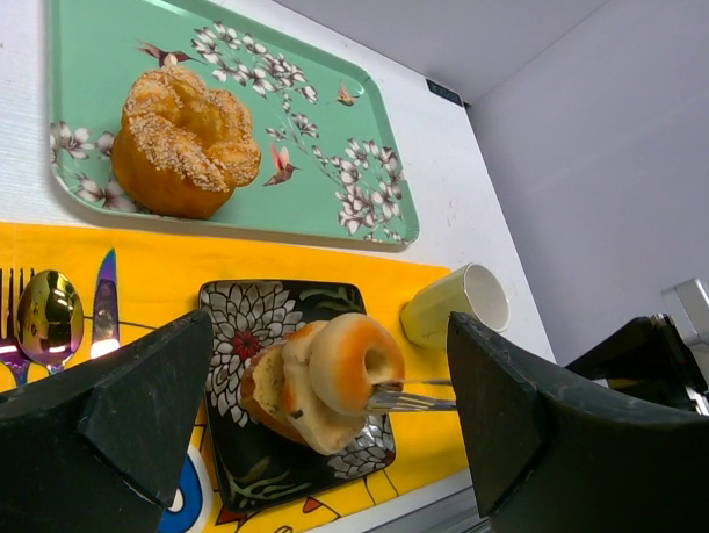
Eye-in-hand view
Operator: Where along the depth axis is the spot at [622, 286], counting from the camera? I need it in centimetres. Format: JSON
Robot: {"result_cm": 77.5}
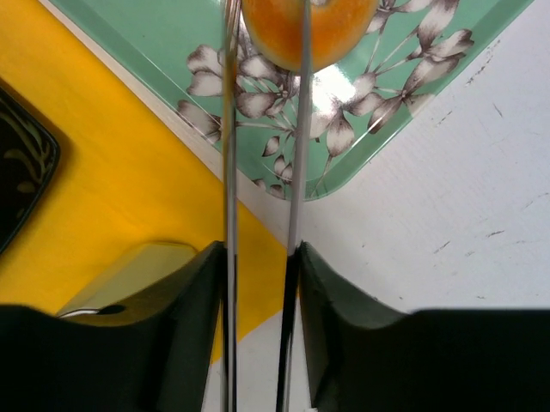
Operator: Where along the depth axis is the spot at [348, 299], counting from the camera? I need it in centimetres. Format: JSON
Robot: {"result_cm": 8.3}
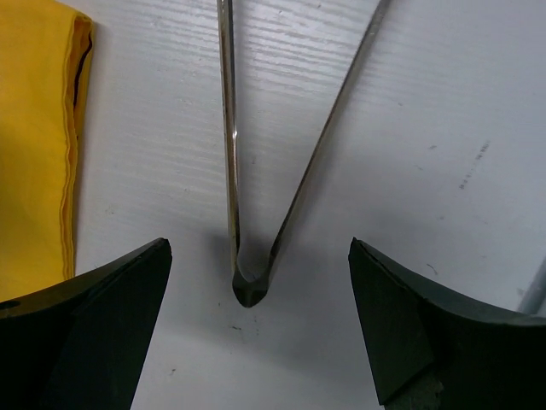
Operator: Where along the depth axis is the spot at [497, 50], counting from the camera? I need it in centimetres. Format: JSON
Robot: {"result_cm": 14.9}
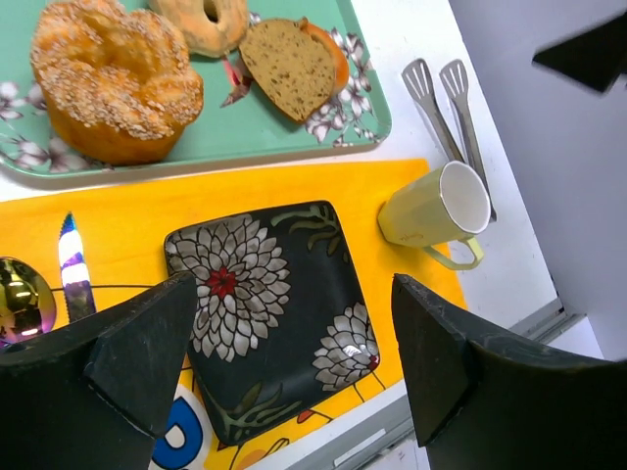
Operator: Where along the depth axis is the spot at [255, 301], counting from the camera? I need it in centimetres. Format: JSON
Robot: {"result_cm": 37.4}
